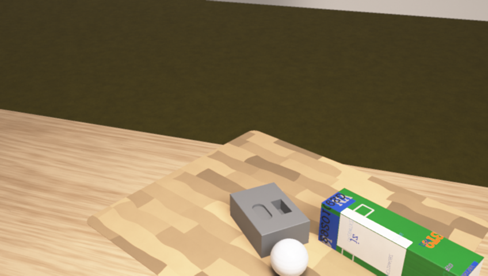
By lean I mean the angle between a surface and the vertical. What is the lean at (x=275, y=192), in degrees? approximately 90°
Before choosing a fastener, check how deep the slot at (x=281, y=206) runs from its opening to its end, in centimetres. approximately 1.5 cm
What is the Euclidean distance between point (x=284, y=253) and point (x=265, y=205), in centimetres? approximately 8.8 cm
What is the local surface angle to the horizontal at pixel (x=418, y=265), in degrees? approximately 90°
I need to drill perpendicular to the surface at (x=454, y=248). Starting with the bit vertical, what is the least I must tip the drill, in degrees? approximately 0°
